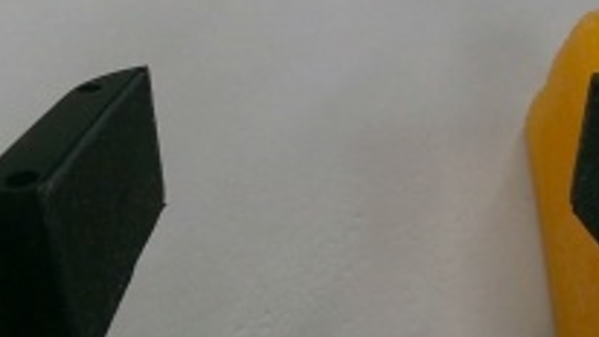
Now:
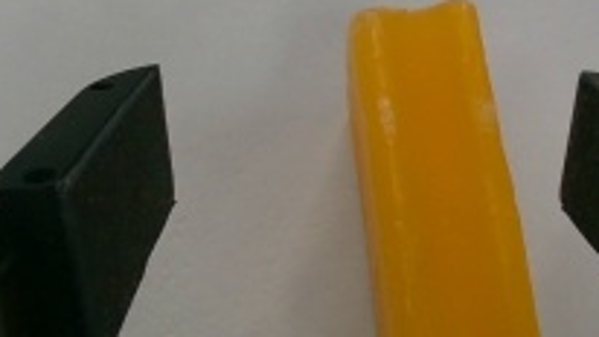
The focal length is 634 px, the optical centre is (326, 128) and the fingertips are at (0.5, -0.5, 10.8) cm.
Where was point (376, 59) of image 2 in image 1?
out of view
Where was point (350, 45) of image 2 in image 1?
[575, 43]
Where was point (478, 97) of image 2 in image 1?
out of view
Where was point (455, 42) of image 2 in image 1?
out of view
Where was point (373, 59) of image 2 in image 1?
out of view
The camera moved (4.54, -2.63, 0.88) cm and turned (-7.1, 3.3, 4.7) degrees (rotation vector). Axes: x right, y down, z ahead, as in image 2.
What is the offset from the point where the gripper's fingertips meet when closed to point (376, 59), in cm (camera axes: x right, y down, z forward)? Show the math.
Same point in image 1: out of view, so can't triangulate
Estimated depth ≈ 14.1 cm
Right of the camera = (x - centre x) · depth / focal length = (376 - 326) · 14.1 / 634 = 1.1 cm
Down from the camera = (y - centre y) · depth / focal length = (59 - 128) · 14.1 / 634 = -1.5 cm
Offset = (right, down, depth) - fingertips = (1.1, -1.5, 14.1) - (0.5, -0.5, 10.8) = (0.6, -1.0, 3.3) cm
Between the fingers? no
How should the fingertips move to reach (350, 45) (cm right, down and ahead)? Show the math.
Same point in image 1: (575, 43)
Lens distortion: small
Corrected for the turn = (575, 43) rotated by (7.1, -3.3, -4.7) degrees = (529, -55)
Parallax in x = 529 - 350 = 179 px
Pixels from centre = 529 - 326 = 203 px
Depth = (focal length · move right - pixels from centre · move ahead) / parallax = (634 · 4.54 - 203 · 0.88) / 179 = (2878.36 - 178.64) / 179 = 2699.72 / 179 = 15.1 cm
Right of the camera = (x - centre x) · depth / focal length = (350 - 326) · 15.1 / 634 = 0.6 cm
Down from the camera = (y - centre y) · depth / focal length = (45 - 128) · 15.1 / 634 = -2.0 cm
Offset = (right, down, depth) - fingertips = (0.6, -2.0, 15.1) - (0.5, -0.5, 10.8) = (0.1, -1.5, 4.3) cm
Between the fingers? no
